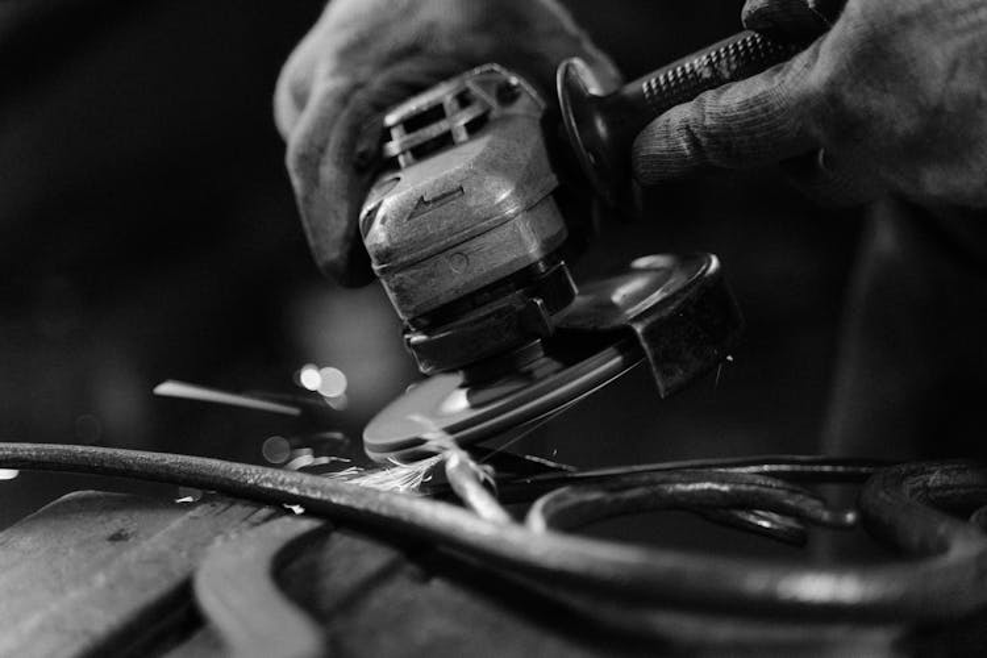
Operator: Teleop here, how wide is the angle grinder so I can set the jaws? Report lengths in cm. Answer in JSON.
Robot: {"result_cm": 12.5}
Operator: What's the distance from my viewpoint to the grinder disc at pixel x=574, y=357? Report lengths in cm. Answer in JSON.
Robot: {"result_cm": 45.1}
Operator: What's the camera's distance to the grinder side handle at pixel x=646, y=101? Report lengths in cm. Answer in JSON.
Robot: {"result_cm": 48.2}
Operator: What would the grinder disc at pixel x=574, y=357 measure tip to tip? Report lengths in cm. Answer in JSON.
Robot: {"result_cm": 12.6}
Operator: Estimate the grinder side handle at pixel x=646, y=101's real width, not how big it looks in the image. Report lengths in cm. Answer in JSON.
Robot: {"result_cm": 5.2}
